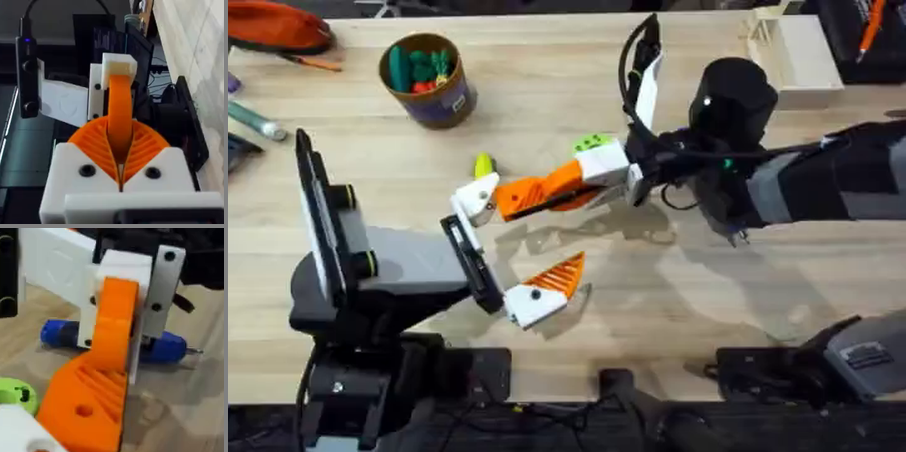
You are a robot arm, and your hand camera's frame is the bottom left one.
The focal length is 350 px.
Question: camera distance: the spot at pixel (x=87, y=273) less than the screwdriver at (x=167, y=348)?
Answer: Yes.

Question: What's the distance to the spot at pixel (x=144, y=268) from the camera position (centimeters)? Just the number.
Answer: 21.6

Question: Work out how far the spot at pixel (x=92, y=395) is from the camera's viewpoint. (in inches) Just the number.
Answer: 6.5

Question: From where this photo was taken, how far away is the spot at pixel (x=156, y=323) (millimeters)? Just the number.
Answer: 271

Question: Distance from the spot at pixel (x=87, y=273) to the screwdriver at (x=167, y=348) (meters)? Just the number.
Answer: 0.234

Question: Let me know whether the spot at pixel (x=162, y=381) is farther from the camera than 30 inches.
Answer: No.

